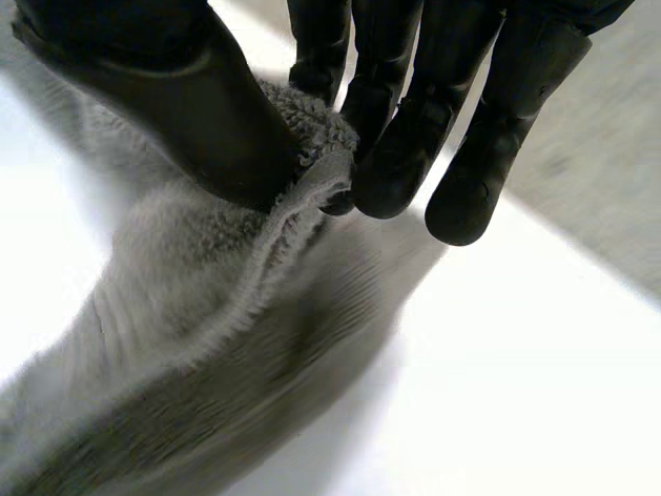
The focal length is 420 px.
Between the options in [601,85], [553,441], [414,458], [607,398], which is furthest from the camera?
[601,85]

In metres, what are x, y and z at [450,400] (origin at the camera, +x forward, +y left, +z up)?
(0.236, -0.068, -0.087)

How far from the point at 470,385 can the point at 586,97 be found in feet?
1.505

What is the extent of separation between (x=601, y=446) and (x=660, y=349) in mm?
244

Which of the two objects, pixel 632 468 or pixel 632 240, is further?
pixel 632 240

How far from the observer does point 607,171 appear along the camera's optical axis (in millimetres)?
535

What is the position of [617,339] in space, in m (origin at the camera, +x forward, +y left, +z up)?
(0.402, -0.279, -0.090)

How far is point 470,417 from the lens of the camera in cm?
23.3

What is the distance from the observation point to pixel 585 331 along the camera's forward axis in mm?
383

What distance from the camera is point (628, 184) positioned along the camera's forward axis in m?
0.526

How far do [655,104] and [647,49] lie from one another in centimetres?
6.4

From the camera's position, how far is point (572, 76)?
53.0 centimetres

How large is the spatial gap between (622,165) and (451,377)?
0.444 meters

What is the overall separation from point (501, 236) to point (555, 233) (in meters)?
0.153

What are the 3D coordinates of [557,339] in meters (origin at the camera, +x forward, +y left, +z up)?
(0.346, -0.190, -0.077)

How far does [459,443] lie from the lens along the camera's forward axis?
215 mm

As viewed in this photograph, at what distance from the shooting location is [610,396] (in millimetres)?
314

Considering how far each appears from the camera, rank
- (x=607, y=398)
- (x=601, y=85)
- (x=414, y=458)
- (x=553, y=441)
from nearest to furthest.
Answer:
(x=414, y=458) → (x=553, y=441) → (x=607, y=398) → (x=601, y=85)

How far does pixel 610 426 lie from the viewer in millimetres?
283

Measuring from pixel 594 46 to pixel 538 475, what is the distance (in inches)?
20.38

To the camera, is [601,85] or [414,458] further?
[601,85]

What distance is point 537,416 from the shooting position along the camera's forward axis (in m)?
0.258

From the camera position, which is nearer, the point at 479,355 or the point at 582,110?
the point at 479,355
